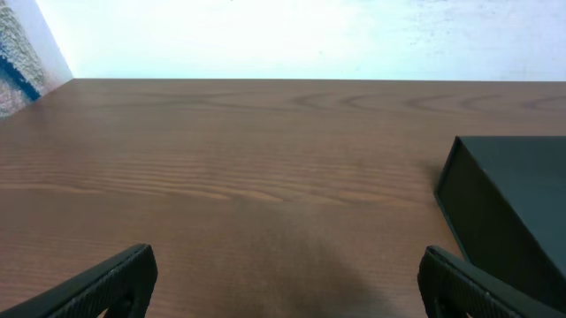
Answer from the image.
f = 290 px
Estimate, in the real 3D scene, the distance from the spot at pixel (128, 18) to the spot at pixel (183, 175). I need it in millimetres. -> About 417 mm.
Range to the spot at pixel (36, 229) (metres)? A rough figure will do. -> About 0.31 m.
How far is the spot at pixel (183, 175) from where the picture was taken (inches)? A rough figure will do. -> About 15 in.
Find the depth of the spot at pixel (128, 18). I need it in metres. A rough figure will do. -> About 0.58 m.
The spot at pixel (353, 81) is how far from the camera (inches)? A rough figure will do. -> About 23 in.
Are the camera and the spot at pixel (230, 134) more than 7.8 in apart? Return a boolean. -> True
